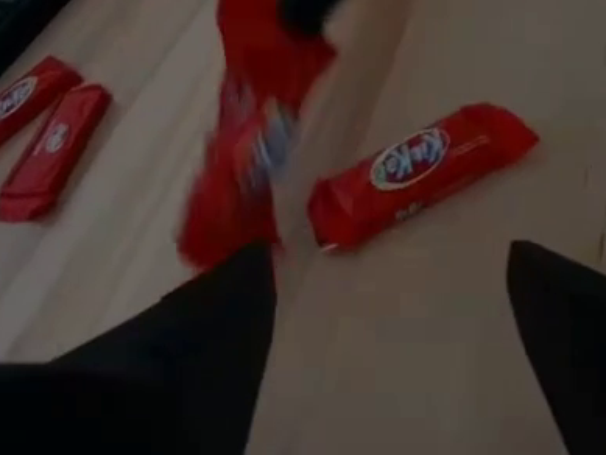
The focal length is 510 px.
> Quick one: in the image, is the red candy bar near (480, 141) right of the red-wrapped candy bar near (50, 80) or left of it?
right
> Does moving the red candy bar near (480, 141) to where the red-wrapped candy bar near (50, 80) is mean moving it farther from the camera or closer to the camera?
farther
